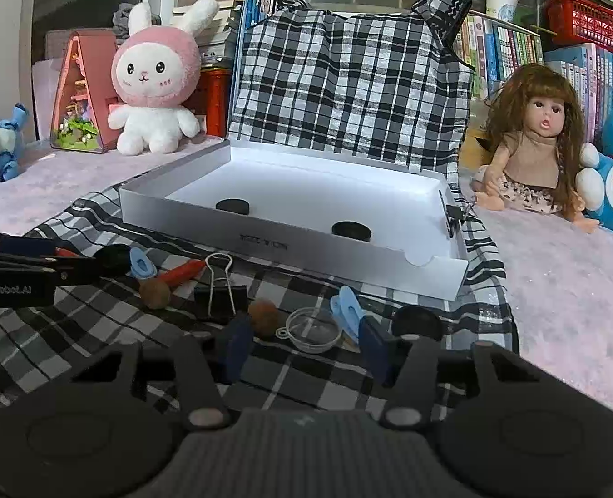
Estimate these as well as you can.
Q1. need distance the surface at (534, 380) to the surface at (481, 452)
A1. 31 mm

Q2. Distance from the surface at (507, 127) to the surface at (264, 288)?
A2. 435 mm

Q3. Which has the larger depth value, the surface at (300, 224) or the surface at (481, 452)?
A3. the surface at (300, 224)

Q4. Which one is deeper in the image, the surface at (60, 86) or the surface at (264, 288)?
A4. the surface at (60, 86)

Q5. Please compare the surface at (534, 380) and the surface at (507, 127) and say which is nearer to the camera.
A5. the surface at (534, 380)

